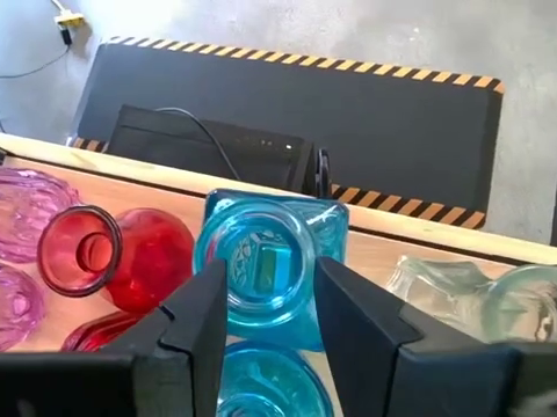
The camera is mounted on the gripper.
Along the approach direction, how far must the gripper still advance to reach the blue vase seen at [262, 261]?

Around 2.4 cm to go.

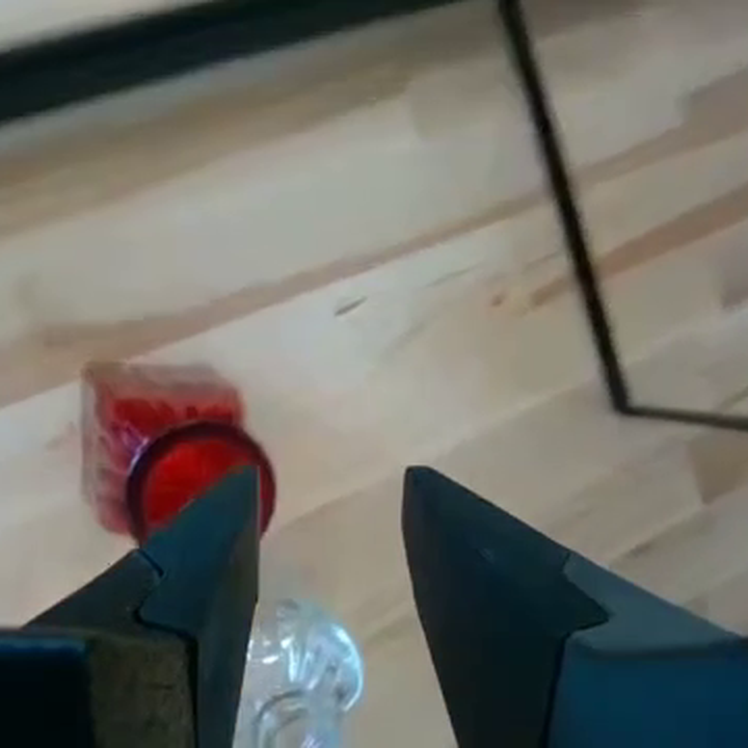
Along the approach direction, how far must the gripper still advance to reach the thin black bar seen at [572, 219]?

Around 22.9 cm to go.

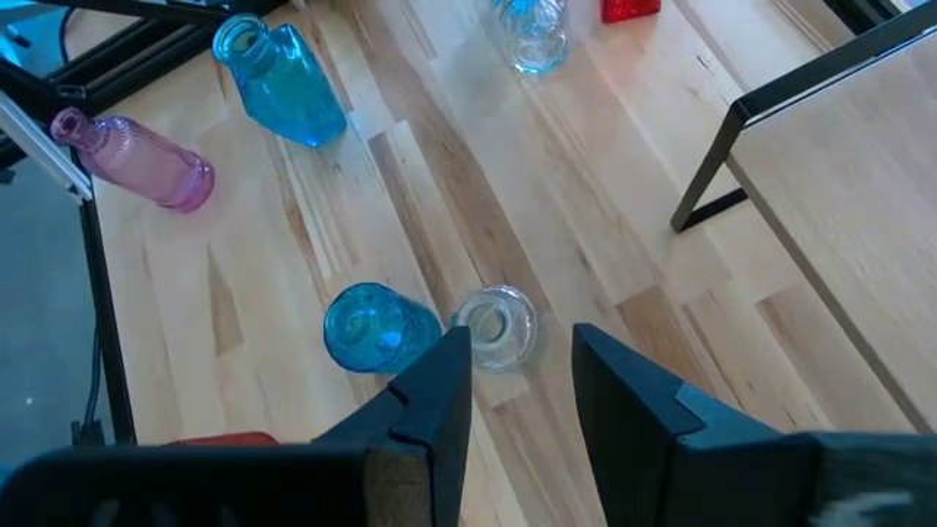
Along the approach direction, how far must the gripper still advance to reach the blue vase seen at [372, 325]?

Around 18.5 cm to go.

